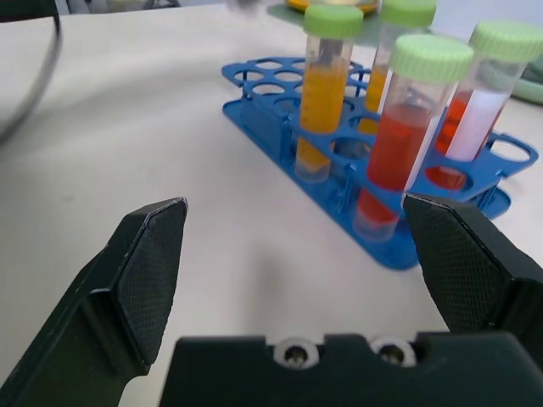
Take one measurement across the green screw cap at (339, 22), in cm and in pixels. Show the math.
Real span ≈ 3.3 cm
Endpoints: (305, 19), (362, 24)
Span in the image = √((362 - 305)² + (24 - 19)²) = 57 px
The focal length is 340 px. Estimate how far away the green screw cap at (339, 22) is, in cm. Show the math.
Distance from the camera = focal length · real span / span in the image = 340 · 3.3 / 57 = 19.7 cm
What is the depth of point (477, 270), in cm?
6.8
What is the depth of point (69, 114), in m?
0.315
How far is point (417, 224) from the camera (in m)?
0.094
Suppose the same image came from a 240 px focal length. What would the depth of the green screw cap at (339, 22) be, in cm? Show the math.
Distance from the camera = focal length · real span / span in the image = 240 · 3.3 / 57 = 13.9 cm
